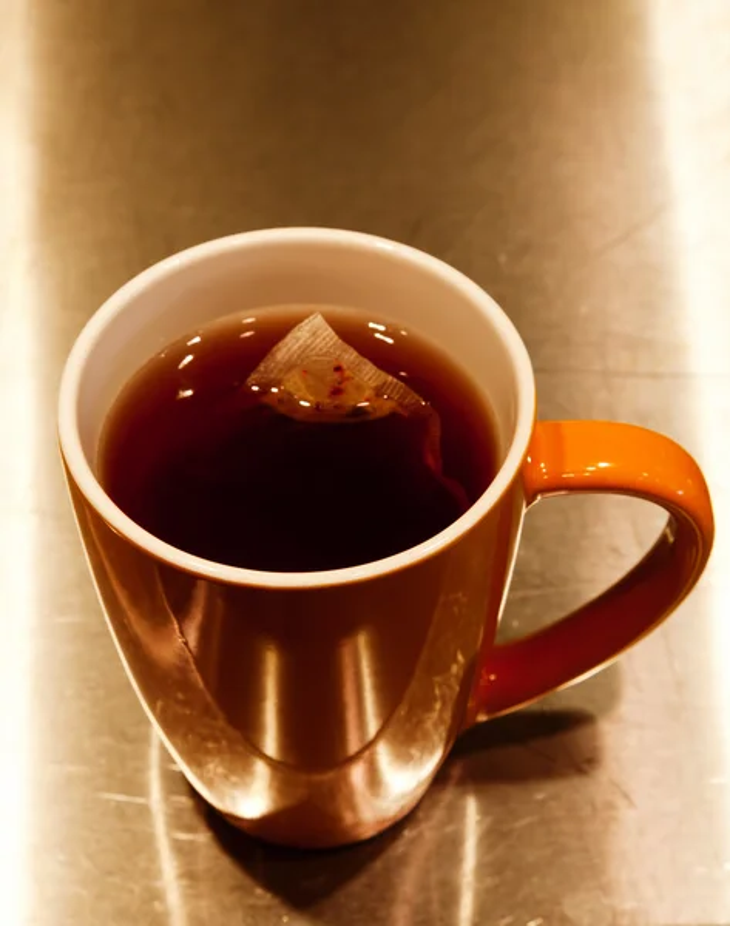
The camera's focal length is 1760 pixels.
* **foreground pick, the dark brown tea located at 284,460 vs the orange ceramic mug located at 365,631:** orange ceramic mug
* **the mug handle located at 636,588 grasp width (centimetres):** 3.6
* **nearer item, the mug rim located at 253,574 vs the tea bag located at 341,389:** mug rim
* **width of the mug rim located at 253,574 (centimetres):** 8.7
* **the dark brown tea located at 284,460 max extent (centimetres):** 8.2
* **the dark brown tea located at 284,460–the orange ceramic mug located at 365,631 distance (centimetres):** 6.7
